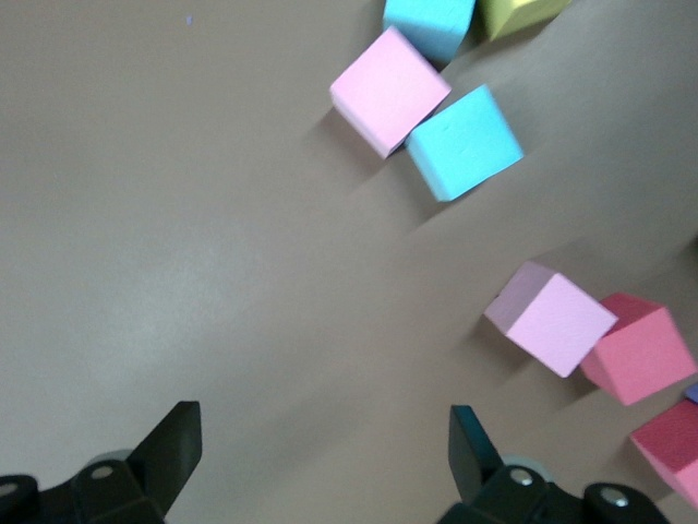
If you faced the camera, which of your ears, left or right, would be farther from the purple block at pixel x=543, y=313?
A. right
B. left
A. right
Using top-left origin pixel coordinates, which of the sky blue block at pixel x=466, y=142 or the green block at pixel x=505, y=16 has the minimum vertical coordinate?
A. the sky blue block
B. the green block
B. the green block
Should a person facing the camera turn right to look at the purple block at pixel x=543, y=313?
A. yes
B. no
B. no
